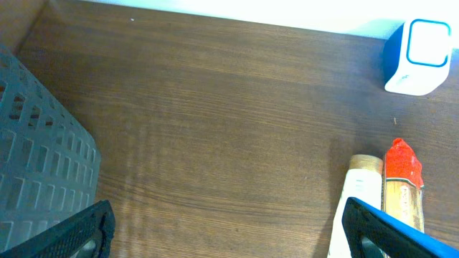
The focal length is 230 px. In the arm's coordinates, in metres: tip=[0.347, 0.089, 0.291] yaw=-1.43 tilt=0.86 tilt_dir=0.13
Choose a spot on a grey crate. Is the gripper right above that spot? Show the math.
Grey crate: at (50, 155)
Going straight down, the gripper lands at: (225, 223)
Offset right in the image ≈ -0.204 m
Offset up in the image ≈ 0.067 m
Image right, in the arm's axes = (cos(yaw), sin(yaw)) = (cos(-1.43), sin(-1.43)) = (0.140, -0.990)
Image up, in the arm's axes = (-sin(yaw), cos(yaw)) = (0.990, 0.140)
Move = offset right × image right + offset up × image up = -0.204 × (0.140, -0.990) + 0.067 × (0.990, 0.140) = (0.038, 0.211) m
New position = tip + move = (0.347, 0.089) + (0.038, 0.211) = (0.385, 0.300) m
Distance to move = √(0.038² + 0.211²) = 0.214 m
Lined up (within 0.02 m)? 0.214 ≥ 0.02, so no
